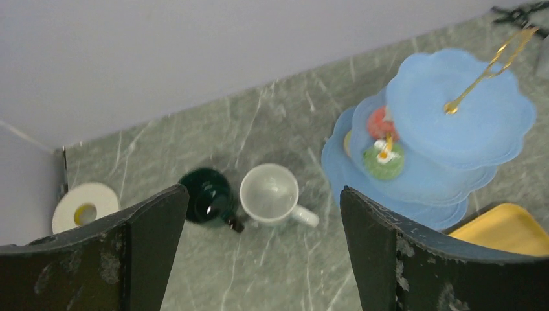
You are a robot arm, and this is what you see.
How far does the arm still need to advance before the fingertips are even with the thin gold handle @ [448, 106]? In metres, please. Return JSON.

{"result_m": 0.171}

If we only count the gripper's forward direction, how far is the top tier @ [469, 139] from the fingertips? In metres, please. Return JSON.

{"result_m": 0.132}

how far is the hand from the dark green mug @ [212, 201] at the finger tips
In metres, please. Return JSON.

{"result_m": 0.380}

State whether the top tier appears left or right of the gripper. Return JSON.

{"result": "right"}

